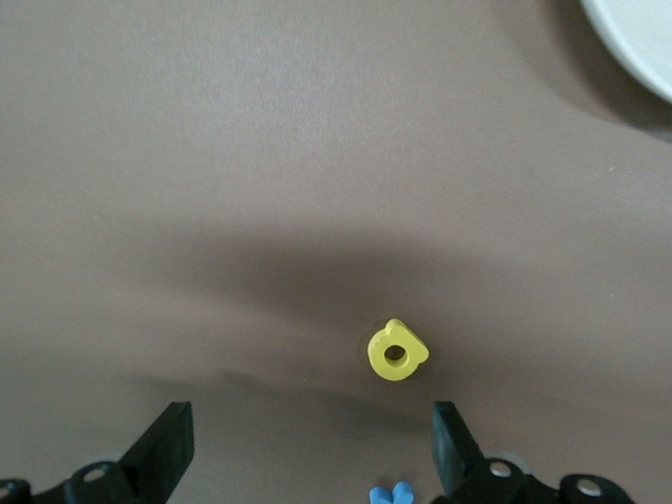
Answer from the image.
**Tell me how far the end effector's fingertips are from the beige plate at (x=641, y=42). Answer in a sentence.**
It measures 20.2cm.

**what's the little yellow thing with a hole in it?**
it looks like a small toy letter, maybe a lowercase a.

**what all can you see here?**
there's a small yellow piece with a hole, part of a blue piece, the edge of something round and white, and two black gripper fingers on a plain brownish-grey surface.

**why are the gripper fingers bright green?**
they're not green, they're black

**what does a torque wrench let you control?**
how tightly a bolt gets turned

